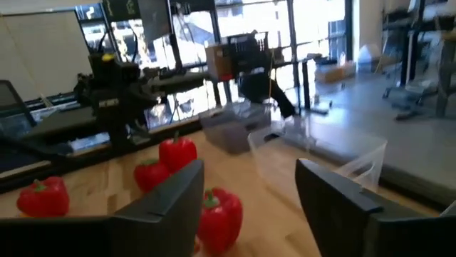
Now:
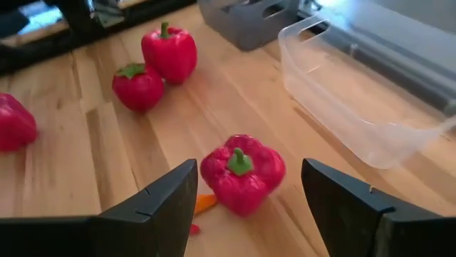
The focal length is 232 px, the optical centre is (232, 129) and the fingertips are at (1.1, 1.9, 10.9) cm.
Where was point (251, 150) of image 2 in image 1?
[218, 193]
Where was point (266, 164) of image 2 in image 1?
[227, 201]
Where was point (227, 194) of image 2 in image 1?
[202, 224]
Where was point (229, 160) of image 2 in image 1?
[204, 200]
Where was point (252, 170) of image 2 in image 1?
[218, 205]
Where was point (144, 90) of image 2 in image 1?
[156, 174]
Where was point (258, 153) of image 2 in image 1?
[223, 195]
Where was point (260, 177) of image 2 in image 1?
[223, 208]
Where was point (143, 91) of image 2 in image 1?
[154, 174]
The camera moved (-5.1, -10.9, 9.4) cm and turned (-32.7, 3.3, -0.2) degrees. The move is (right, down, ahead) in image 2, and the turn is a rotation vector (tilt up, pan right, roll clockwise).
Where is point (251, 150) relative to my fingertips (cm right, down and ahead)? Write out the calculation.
Same point in image 1: (218, 193)
Lens distortion: small
Corrected for the turn = (218, 193) rotated by (32.7, -3.3, 0.2) degrees = (204, 57)
Shift in y = 57 - 150 = -93 px
Pixels from centre = 57 - 129 = -72 px
Depth = (focal length * move down - pixels from centre * move ahead) / shift = (232 * (-10.9) - (-72) * 9.4) / (-93) = (-2528.8 - (-676.8)) / (-93) = -1852 / (-93) = 19.9 cm
Right of the camera = (x - centre x) * depth / focal length = (251 - 232) * 19.9 / 232 = 1.6 cm
Down from the camera = (y - centre y) * depth / focal length = (150 - 129) * 19.9 / 232 = 1.8 cm
From the fingertips = (right, down, depth) - fingertips = (1.6, 1.8, 19.9) - (1.1, 1.9, 10.9) = (0.5, -0.1, 9.0) cm
Between the fingers? no
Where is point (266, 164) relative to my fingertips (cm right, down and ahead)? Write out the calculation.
Same point in image 1: (227, 201)
Lens distortion: small
Corrected for the turn = (227, 201) rotated by (32.7, -3.3, 0.2) degrees = (213, 65)
Shift in y = 65 - 164 = -99 px
Pixels from centre = 65 - 129 = -64 px
Depth = (focal length * move down - pixels from centre * move ahead) / shift = (232 * (-10.9) - (-64) * 9.4) / (-99) = (-2528.8 - (-601.6)) / (-99) = -1927.2 / (-99) = 19.5 cm
Right of the camera = (x - centre x) * depth / focal length = (266 - 232) * 19.5 / 232 = 2.9 cm
Down from the camera = (y - centre y) * depth / focal length = (164 - 129) * 19.5 / 232 = 2.9 cm
From the fingertips = (right, down, depth) - fingertips = (2.9, 2.9, 19.5) - (1.1, 1.9, 10.9) = (1.8, 1.0, 8.6) cm
Between the fingers? no
